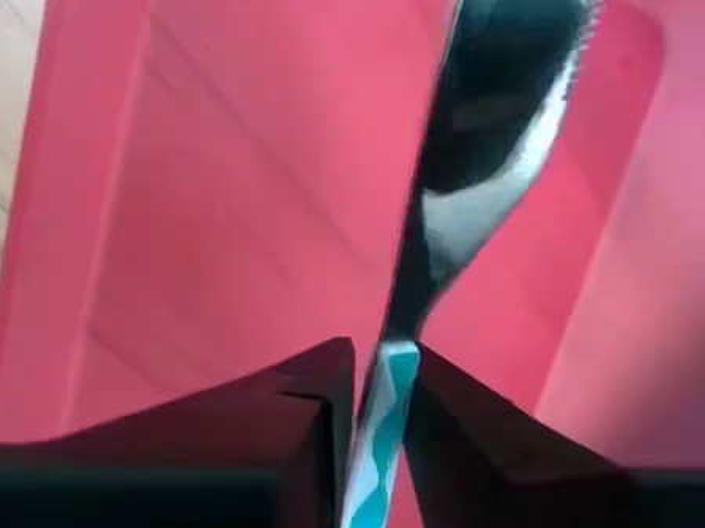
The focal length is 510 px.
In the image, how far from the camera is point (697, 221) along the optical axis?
187 mm

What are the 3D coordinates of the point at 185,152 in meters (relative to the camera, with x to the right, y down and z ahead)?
(-0.046, -0.031, 0.139)

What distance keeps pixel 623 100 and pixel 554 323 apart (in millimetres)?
84

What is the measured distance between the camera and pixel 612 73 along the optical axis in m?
0.183

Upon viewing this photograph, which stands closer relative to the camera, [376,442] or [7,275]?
[376,442]

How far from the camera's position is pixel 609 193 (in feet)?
0.636

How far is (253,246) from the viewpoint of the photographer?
5.96 inches

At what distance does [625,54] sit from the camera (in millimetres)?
182

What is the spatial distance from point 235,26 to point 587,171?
13.0 centimetres

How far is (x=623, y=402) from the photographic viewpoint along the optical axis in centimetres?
19.5

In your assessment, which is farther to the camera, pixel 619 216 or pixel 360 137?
pixel 619 216

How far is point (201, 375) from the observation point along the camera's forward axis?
0.154 meters

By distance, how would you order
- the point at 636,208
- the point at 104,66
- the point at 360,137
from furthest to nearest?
the point at 636,208, the point at 360,137, the point at 104,66

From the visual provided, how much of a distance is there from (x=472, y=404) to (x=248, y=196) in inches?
3.78

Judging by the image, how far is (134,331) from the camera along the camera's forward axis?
0.474ft

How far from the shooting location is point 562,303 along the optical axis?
0.650 ft

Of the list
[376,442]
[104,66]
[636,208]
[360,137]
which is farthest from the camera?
[636,208]

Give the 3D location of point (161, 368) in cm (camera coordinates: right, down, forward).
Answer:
(-5.7, 3.1, 15.0)

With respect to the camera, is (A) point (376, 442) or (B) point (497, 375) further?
(B) point (497, 375)

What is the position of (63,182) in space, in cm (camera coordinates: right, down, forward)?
(-7.6, -2.1, 13.0)

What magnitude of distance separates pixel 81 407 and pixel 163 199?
6.5cm

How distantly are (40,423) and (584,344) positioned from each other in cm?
18.9

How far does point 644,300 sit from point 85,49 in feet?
0.653
